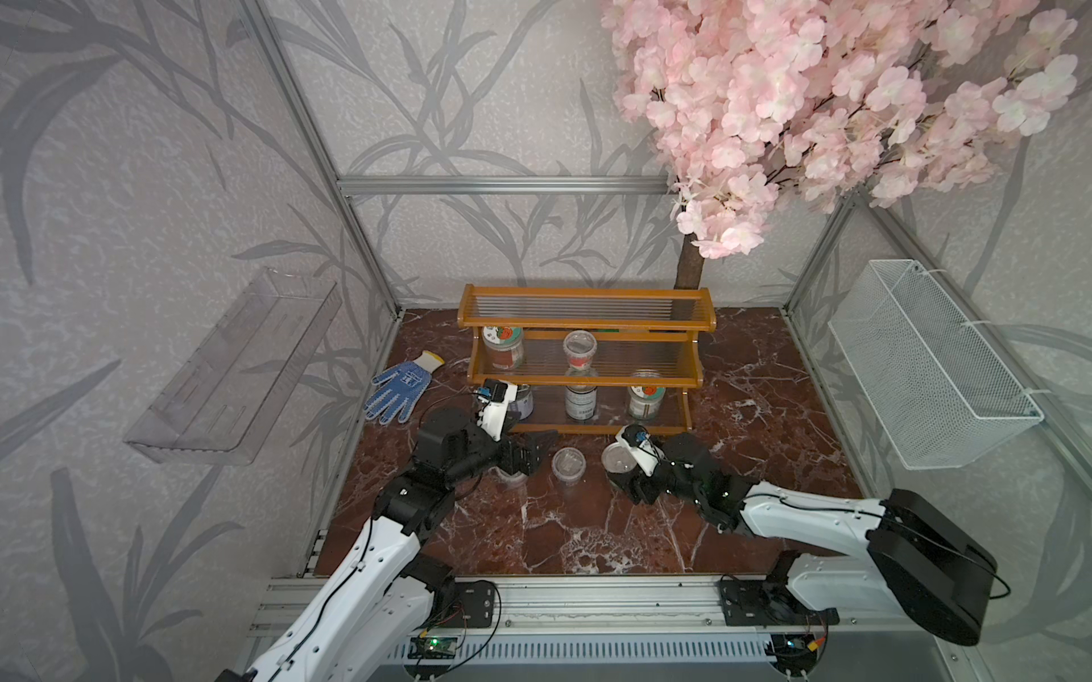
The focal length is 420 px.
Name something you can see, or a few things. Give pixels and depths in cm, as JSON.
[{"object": "clear seed jar", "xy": [498, 482], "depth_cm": 89.8}, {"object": "clear seed jar", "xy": [569, 464], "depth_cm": 86.5}, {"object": "orange wooden three-tier shelf", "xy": [580, 360], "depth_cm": 87.3}, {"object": "pink blossom tree crown", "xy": [732, 140], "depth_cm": 51.6}, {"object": "jar with red green lid", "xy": [504, 344], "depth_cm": 84.3}, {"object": "clear seed jar middle shelf", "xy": [579, 345], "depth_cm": 86.8}]
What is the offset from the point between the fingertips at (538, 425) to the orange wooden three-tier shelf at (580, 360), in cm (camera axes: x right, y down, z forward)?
7.6, -11.0, 12.8
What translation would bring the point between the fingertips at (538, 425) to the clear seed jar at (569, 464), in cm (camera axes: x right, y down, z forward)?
5.3, 10.5, 12.0
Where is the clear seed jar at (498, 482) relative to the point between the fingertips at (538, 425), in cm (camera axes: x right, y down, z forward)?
-10.0, 15.4, 15.4
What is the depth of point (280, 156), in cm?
81.0
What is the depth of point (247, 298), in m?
0.723
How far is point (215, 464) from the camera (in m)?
0.656
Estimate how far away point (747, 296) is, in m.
1.262
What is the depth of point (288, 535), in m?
0.830
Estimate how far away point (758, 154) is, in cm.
60.2
